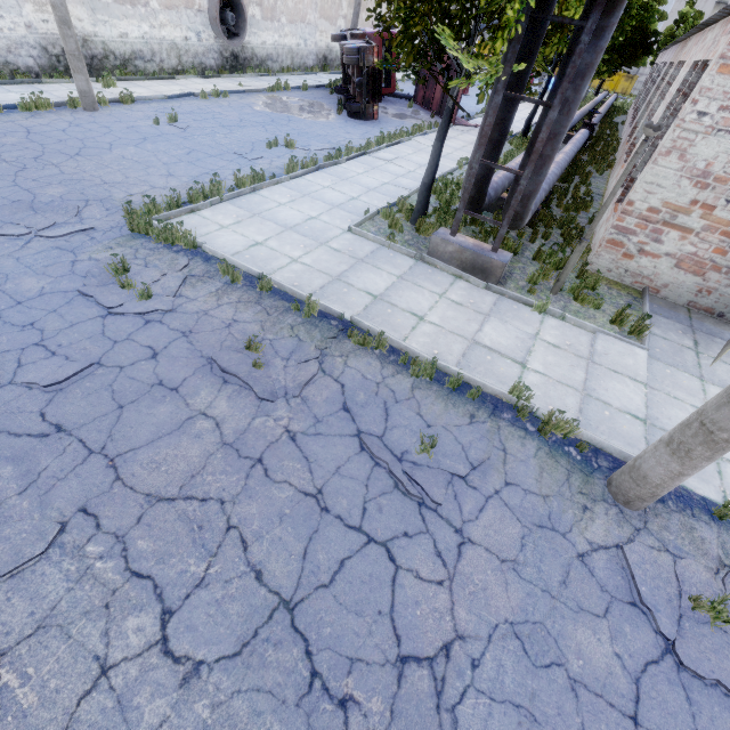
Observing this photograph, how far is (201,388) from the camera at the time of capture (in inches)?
196

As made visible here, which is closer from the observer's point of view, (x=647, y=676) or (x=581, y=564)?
(x=647, y=676)

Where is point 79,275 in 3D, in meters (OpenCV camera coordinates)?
(-4.93, -1.54, 6.30)

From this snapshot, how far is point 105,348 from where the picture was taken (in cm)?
523

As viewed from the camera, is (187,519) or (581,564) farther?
(581,564)

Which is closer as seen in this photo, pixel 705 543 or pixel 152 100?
pixel 705 543

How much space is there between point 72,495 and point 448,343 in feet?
18.2

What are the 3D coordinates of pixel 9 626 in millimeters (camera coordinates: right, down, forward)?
(-2911, 2145, 2990)

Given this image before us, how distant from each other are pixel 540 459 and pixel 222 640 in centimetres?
421

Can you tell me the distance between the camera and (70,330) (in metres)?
5.38

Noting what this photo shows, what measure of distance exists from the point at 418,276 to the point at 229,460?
553 centimetres

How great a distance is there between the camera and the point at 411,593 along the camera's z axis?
3600 millimetres

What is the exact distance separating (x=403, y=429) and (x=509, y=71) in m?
6.34

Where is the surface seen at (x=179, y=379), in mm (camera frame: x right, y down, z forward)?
(-2559, 197, 5039)

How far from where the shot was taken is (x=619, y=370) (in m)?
6.66

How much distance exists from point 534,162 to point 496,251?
1.78m

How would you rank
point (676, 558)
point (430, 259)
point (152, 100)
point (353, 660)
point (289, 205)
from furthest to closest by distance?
1. point (152, 100)
2. point (289, 205)
3. point (430, 259)
4. point (676, 558)
5. point (353, 660)

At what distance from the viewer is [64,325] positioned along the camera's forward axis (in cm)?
542

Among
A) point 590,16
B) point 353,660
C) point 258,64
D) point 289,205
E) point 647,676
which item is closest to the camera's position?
point 353,660

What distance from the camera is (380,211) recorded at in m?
9.81

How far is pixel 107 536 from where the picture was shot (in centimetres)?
356

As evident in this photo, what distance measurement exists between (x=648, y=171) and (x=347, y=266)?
22.4 ft

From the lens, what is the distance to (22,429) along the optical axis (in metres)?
4.20
